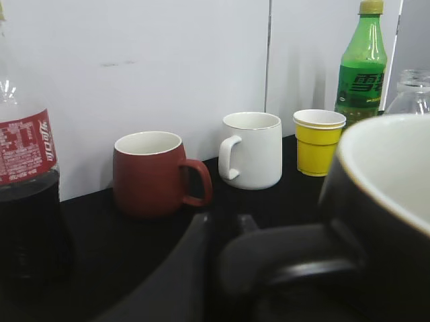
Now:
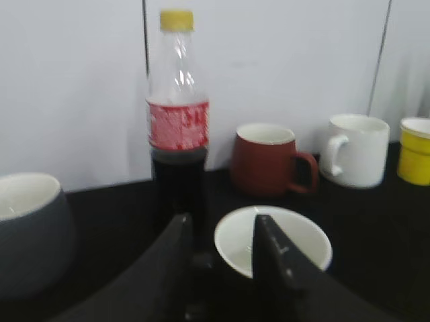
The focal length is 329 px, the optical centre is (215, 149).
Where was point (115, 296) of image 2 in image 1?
on the gripper
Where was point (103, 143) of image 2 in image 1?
out of view
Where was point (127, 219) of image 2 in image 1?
out of view
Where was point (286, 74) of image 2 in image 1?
hidden
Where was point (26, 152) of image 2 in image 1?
out of view
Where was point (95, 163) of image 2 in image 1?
out of view
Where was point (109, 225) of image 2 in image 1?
out of view
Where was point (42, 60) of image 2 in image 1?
out of view
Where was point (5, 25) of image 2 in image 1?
out of view
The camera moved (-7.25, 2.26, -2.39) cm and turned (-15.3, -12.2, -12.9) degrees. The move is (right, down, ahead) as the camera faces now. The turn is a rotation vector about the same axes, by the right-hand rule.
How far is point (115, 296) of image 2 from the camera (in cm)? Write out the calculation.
In image 1: it moves with the camera, so can't triangulate
Estimated depth ≈ 6.9 cm
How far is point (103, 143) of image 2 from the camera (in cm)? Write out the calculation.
In image 1: out of view, so can't triangulate
Estimated depth ≈ 47.8 cm
